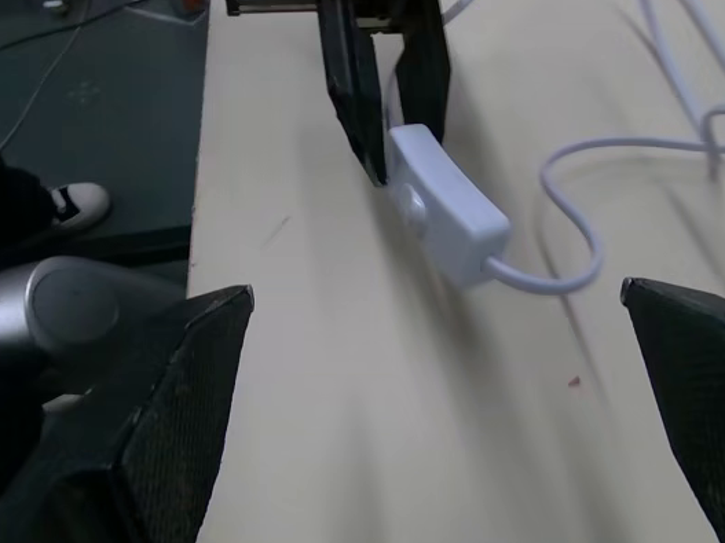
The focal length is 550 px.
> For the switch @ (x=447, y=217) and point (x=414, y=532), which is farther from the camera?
point (x=414, y=532)
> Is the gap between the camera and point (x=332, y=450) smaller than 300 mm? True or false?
True
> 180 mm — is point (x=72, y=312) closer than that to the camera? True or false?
False
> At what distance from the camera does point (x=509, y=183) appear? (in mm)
284
